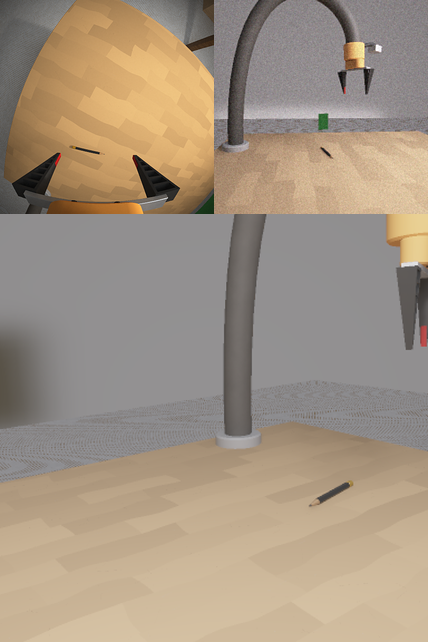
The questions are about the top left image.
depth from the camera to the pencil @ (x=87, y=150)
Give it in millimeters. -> about 366 mm
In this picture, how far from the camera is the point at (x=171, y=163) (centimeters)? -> about 43.4 cm
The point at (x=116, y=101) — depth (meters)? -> about 0.362 m
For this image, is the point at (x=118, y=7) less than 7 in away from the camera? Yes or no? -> no
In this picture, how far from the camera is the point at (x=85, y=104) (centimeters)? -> about 35.1 cm
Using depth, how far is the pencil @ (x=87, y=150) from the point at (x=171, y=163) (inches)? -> about 14.6 in
